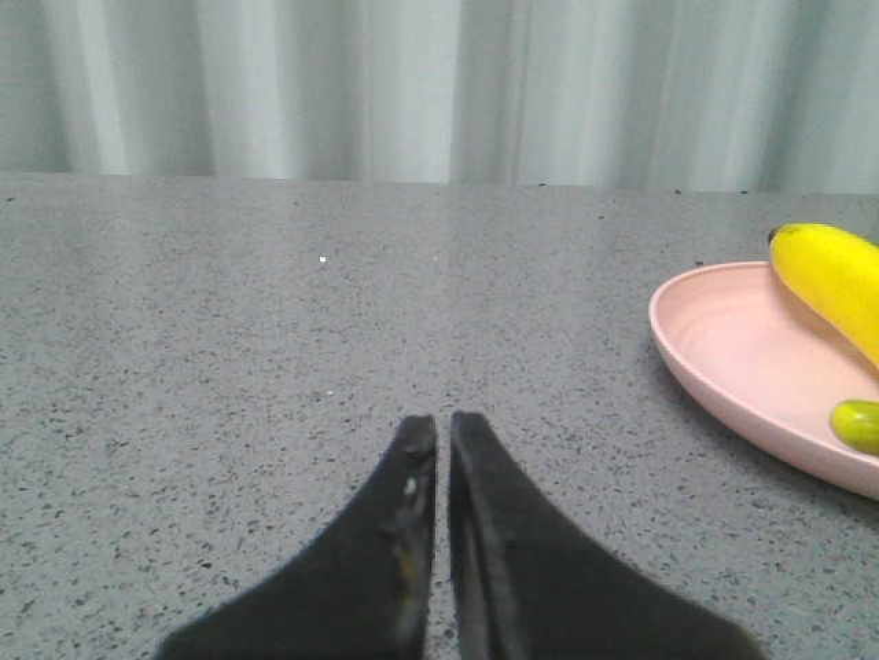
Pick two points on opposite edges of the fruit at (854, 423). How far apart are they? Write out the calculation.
Physical size ≈ 1.5 cm
Edge pixels: (854, 400), (854, 447)
Size in the image = 447 - 400 = 47 px
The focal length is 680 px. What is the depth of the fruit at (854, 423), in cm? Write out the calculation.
Depth = focal length * physical size / size in the image = 680 * 1.5 / 47 = 21.7 cm
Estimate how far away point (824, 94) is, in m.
0.63
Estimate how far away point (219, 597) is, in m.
0.20
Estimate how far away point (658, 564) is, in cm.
21.6
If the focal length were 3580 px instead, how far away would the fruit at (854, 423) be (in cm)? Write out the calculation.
Depth = focal length * physical size / size in the image = 3580 * 1.5 / 47 = 114.3 cm
